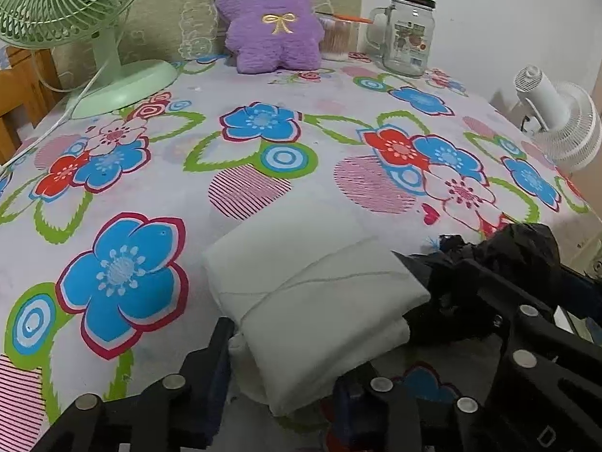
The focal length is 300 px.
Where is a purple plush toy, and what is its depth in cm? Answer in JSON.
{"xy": [275, 30], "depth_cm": 30.4}
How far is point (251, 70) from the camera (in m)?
0.337
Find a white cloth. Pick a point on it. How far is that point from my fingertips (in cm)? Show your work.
Where the fingertips would meet: at (273, 327), depth ≈ 13.1 cm
White cloth: at (318, 300), depth ≈ 9.0 cm
Ahead = object depth - fingertip depth = 9.0 - 13.1 = -4.1 cm
Right of the fingertips ≈ 1.4 cm
Down from the fingertips ≈ -1.9 cm
Straight-line distance = sqrt(ahead^2 + right^2 + down^2) = sqrt((-4.1)^2 + 1.4^2 + (-1.9)^2) = 4.7 cm
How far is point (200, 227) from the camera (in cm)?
16.9
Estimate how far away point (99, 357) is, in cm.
11.8
